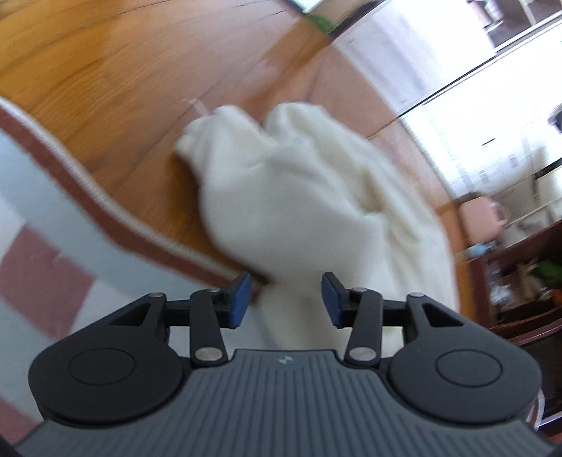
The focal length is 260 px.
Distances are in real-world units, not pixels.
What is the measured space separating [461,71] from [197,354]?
1229 millimetres

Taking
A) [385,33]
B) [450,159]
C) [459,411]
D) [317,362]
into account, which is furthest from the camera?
[450,159]

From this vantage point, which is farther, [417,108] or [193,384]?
[417,108]

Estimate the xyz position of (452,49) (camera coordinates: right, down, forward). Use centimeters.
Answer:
(66.6, -71.9, 68.5)

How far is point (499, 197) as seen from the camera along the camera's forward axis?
1.154 m

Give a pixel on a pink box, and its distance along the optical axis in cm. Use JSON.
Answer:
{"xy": [481, 214], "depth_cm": 108.5}

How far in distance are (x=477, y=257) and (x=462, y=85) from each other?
2.522ft

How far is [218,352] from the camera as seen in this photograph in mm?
65

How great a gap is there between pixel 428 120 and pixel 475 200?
543mm

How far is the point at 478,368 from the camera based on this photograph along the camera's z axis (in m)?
0.049

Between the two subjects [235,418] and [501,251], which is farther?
[501,251]

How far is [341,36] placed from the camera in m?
0.789

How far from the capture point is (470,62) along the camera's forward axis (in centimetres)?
69.1

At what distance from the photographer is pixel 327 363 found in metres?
0.061

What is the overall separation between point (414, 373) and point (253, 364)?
42 mm

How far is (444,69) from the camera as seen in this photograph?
0.769 m

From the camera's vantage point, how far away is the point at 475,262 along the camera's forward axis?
0.935 meters

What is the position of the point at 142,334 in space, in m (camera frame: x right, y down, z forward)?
(-0.043, 0.031, 0.066)
